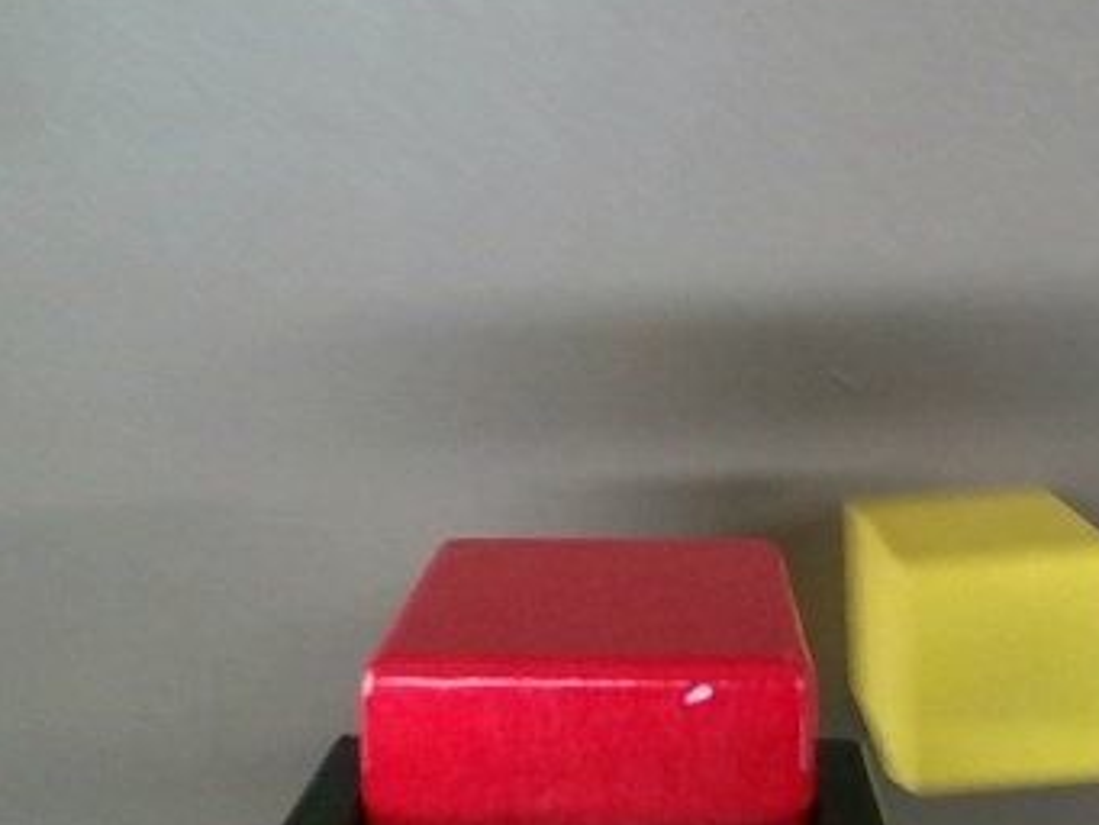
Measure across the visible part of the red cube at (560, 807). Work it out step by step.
True size ≈ 5.1 cm
Endpoints: (362, 807), (810, 807)
Size in pixels = 810 - 362 = 448 px
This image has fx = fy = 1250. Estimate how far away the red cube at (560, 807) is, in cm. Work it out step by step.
Depth = focal length * true size / size in pixels = 1250 * 5.1 / 448 = 14.2 cm
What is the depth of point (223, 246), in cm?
28.3
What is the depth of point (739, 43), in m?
0.282
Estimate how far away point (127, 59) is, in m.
0.276
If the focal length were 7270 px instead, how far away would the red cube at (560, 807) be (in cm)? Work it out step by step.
Depth = focal length * true size / size in pixels = 7270 * 5.1 / 448 = 82.8 cm
